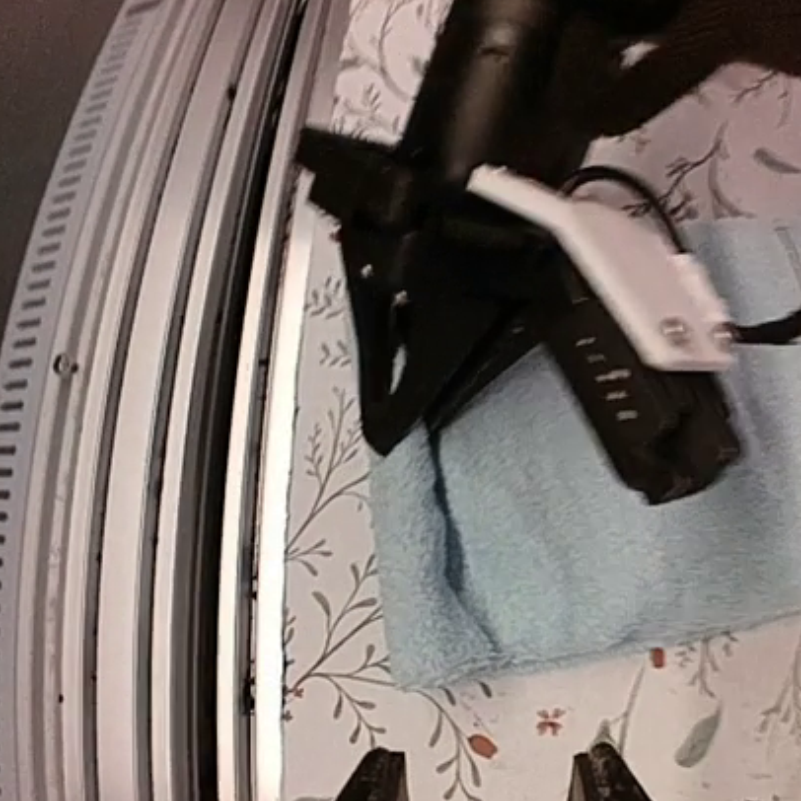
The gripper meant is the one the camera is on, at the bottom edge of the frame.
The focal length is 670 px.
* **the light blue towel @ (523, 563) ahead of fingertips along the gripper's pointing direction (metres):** 0.125
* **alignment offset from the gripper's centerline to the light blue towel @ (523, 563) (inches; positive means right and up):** +0.6, -2.0
